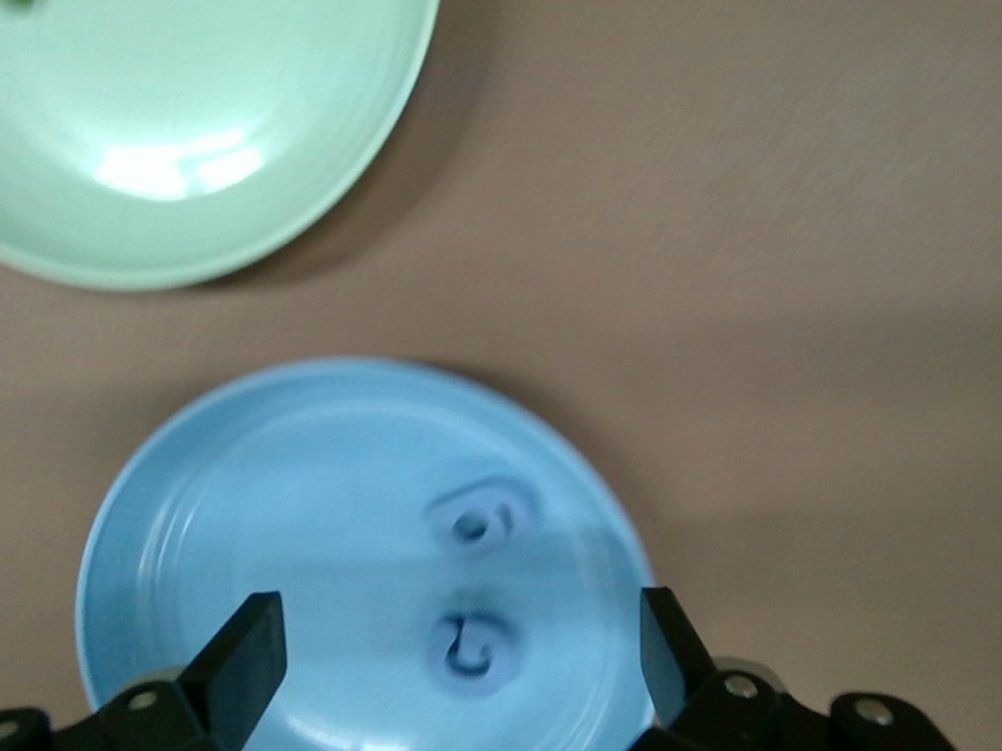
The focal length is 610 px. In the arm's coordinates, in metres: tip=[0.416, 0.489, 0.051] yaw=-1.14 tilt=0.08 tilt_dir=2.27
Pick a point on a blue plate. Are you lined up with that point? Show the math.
Blue plate: pixel (205, 517)
Where the gripper would land: (482, 531)
Gap right in the image ≈ -0.098 m
Gap up in the image ≈ 0.005 m
Image right, in the arm's axes = (cos(yaw), sin(yaw)) = (cos(-1.14), sin(-1.14)) = (0.418, -0.909)
Image up, in the arm's axes = (-sin(yaw), cos(yaw)) = (0.909, 0.418)
Move = gap right × image right + gap up × image up = -0.098 × (0.418, -0.909) + 0.005 × (0.909, 0.418) = (-0.036, 0.091) m
New position = tip + move = (0.416, 0.489) + (-0.036, 0.091) = (0.380, 0.580) m
Length of the move = √((-0.036)² + 0.091²) = 0.098 m
Lined up (within 0.02 m)? 0.098 ≥ 0.02, so no
